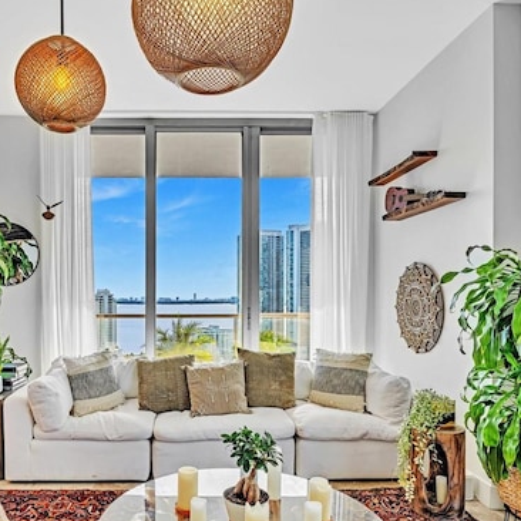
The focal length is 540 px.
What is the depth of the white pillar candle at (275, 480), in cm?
231.6
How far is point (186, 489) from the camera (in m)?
2.23
